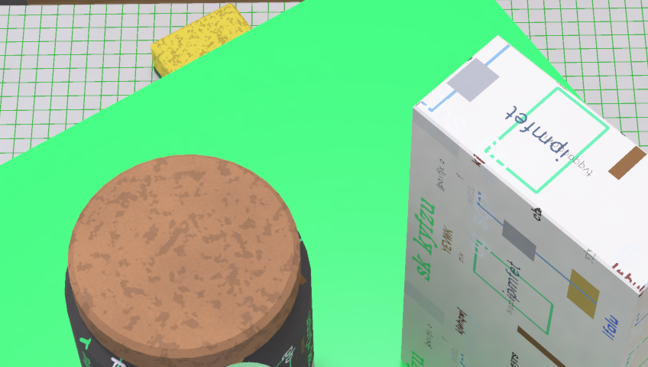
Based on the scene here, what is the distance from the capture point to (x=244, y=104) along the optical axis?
0.819 meters

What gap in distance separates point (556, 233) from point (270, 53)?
0.873 feet

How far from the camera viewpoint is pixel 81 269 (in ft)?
2.034

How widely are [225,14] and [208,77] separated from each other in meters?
0.421

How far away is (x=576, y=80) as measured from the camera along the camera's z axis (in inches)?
49.18

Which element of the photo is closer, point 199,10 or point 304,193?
point 304,193

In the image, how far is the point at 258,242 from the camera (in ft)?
2.048

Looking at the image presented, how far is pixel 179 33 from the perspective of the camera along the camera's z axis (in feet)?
4.056

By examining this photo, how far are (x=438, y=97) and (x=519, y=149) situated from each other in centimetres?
3.0

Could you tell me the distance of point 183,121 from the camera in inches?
32.09

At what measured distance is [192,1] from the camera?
1.741 meters

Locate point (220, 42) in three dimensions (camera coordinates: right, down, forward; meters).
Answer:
(-0.063, -0.086, 1.232)

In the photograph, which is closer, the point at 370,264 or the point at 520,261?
the point at 520,261

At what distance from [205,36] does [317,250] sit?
1.545ft

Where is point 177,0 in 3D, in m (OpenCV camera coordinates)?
(-0.126, -0.158, 1.740)

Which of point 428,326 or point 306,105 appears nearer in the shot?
point 428,326

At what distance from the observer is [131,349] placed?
0.608 meters
